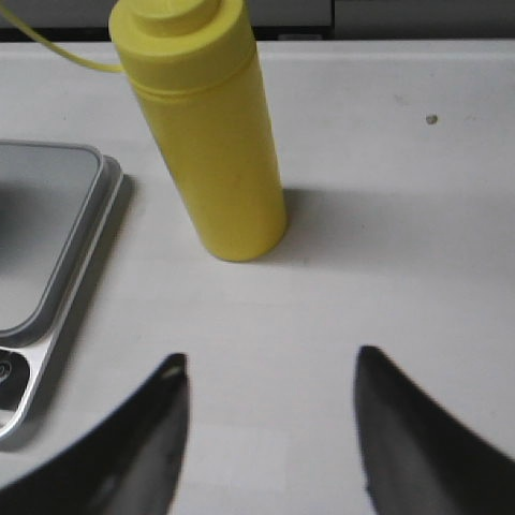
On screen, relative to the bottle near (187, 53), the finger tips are lower.
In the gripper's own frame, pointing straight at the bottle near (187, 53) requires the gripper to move up.
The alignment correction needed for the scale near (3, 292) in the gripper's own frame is 167 millimetres to the left and 69 millimetres down.
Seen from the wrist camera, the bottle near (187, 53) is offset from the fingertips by 38 millimetres to the left.
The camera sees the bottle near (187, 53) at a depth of 215 millimetres.
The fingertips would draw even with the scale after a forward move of 193 millimetres.
